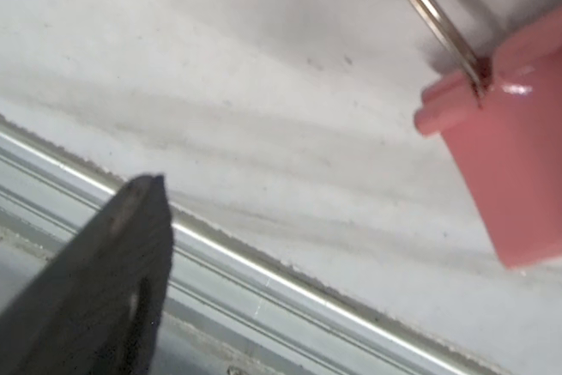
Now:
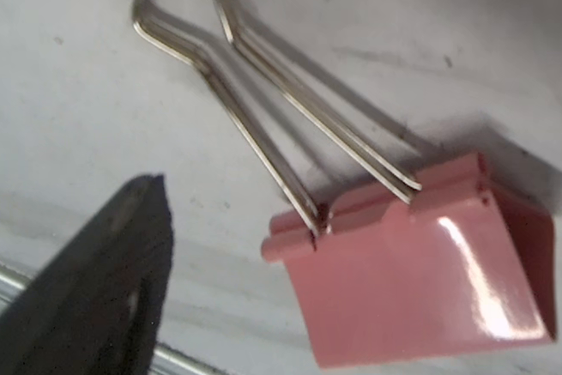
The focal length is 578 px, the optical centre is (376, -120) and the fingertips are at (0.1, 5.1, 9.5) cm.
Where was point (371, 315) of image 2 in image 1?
out of view
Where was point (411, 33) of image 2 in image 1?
out of view
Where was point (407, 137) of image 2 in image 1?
out of view
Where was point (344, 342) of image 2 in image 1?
[532, 229]
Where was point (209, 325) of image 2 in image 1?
[358, 248]
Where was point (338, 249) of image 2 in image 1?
[510, 100]
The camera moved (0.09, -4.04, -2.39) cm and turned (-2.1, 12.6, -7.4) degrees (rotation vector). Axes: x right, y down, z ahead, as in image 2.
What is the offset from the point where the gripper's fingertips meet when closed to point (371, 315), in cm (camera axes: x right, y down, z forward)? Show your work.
Match in image 1: out of view, so can't triangulate
Depth by eye ≈ 11.5 cm
Right of the camera ≈ -0.1 cm
Down from the camera ≈ 8.1 cm
From the fingertips = (right, down, depth) - fingertips = (-0.1, 8.1, 11.5) - (0.1, 5.1, 9.5) = (-0.2, 3.0, 2.0) cm
Between the fingers? no
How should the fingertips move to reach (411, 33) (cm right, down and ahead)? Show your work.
Match in image 1: out of view, so can't triangulate
Depth by eye ≈ 8.5 cm
Right of the camera ≈ 0.5 cm
Down from the camera ≈ 2.1 cm
From the fingertips = (right, down, depth) - fingertips = (0.5, 2.1, 8.5) - (0.1, 5.1, 9.5) = (0.4, -3.0, -1.0) cm
Between the fingers? no
